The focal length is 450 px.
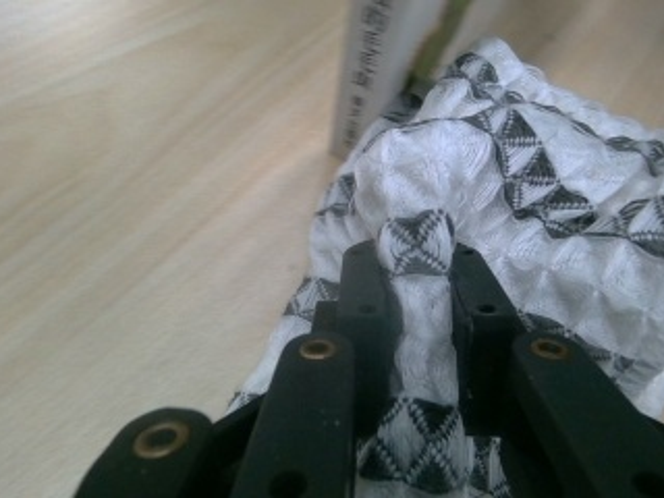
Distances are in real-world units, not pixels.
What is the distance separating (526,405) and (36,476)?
0.379ft

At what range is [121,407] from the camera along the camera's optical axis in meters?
0.121

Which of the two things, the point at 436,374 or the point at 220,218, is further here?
the point at 220,218

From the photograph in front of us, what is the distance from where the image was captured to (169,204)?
0.148 meters

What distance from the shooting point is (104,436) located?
118mm

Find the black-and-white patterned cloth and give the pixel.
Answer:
[548,196]

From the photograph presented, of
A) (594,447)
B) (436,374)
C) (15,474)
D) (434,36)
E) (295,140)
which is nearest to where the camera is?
(594,447)

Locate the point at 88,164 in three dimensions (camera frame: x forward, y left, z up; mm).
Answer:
(151, 78, 27)

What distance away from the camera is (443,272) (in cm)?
8.7

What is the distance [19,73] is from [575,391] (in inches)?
7.55

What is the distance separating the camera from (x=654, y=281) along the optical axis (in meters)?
0.087

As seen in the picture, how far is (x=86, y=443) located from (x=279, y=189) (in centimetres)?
9.0

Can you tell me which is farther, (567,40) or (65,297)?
(567,40)

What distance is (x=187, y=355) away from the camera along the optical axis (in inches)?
5.08

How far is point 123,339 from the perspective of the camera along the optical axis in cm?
12.9

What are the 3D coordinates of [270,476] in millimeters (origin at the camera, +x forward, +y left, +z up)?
(49, 7, -24)

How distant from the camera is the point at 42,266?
0.442 feet

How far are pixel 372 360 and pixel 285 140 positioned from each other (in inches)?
4.31
